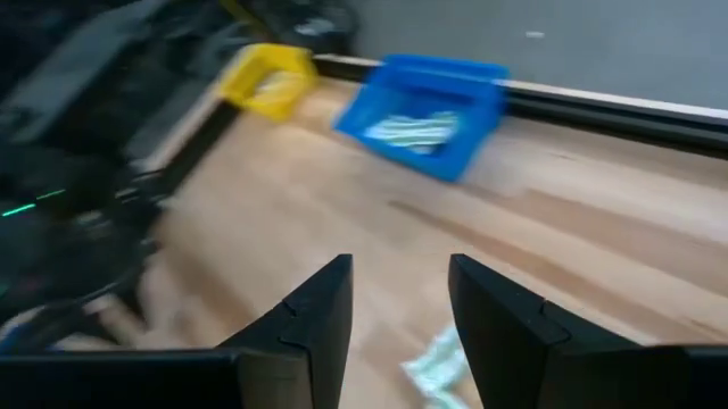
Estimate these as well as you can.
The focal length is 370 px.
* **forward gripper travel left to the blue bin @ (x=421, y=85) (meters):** 0.352
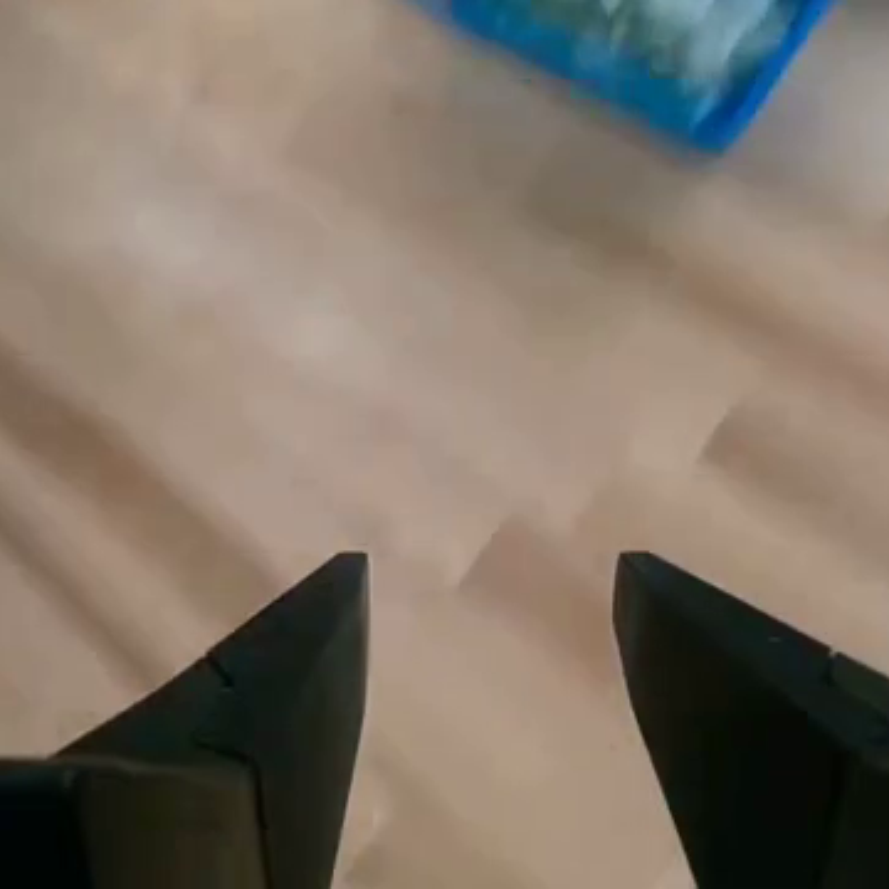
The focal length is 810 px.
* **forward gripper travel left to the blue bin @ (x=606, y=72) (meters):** 0.195
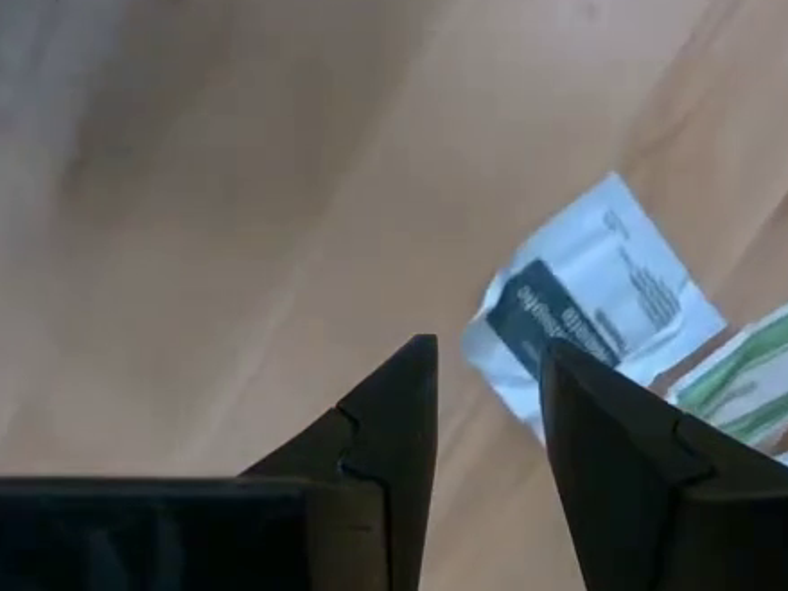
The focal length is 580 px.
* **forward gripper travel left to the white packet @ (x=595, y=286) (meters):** 0.039
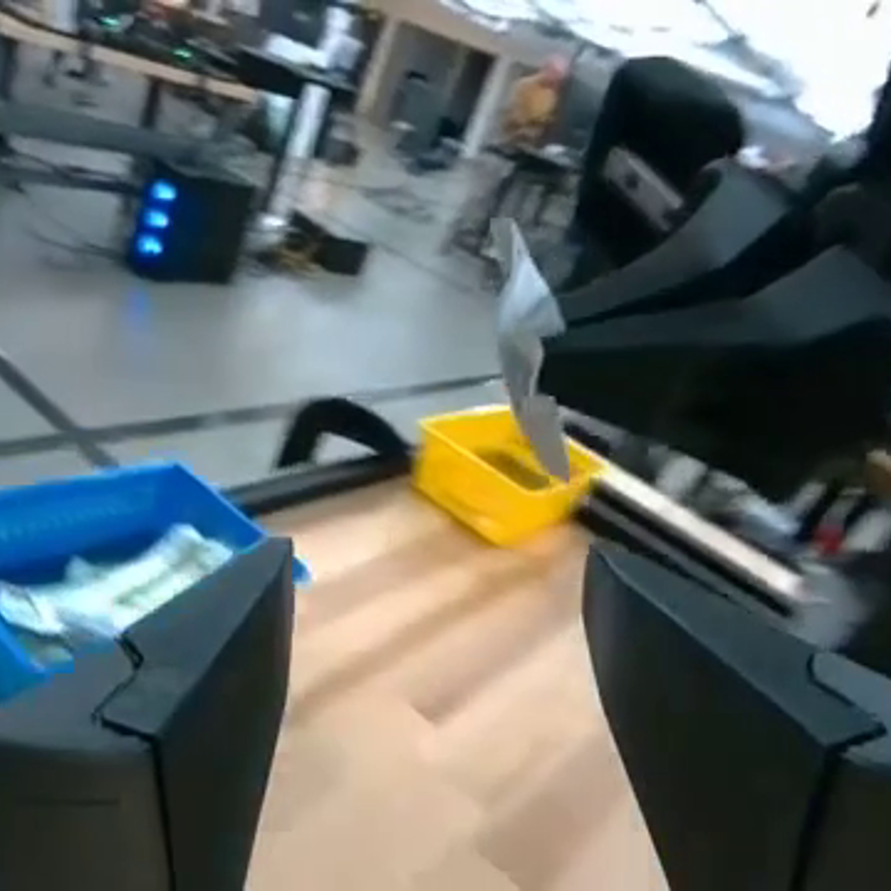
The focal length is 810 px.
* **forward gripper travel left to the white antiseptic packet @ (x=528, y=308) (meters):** 0.082
